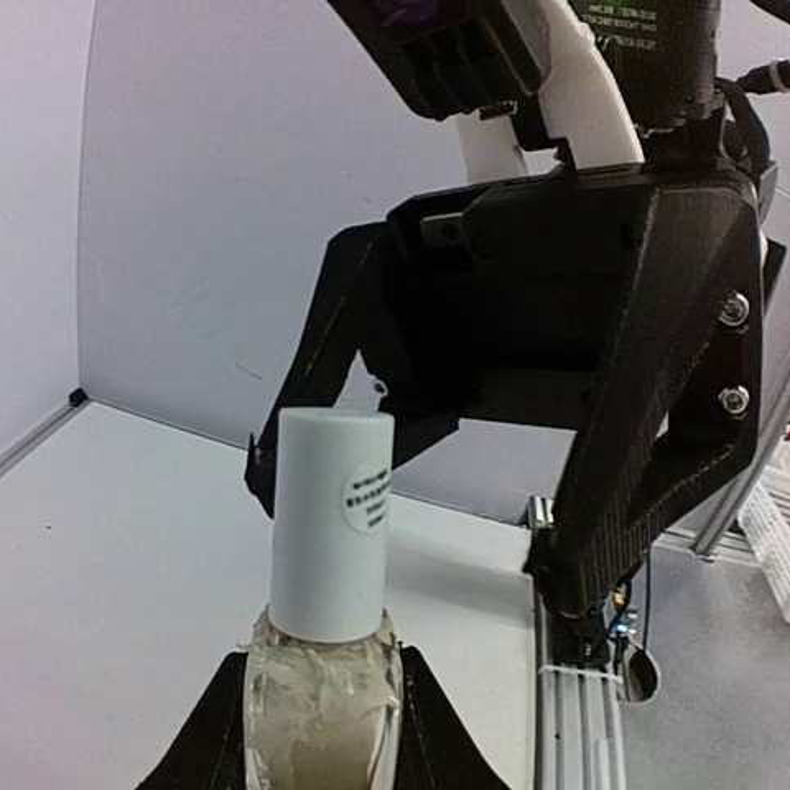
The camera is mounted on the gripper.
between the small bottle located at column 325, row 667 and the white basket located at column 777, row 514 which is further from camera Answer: The white basket.
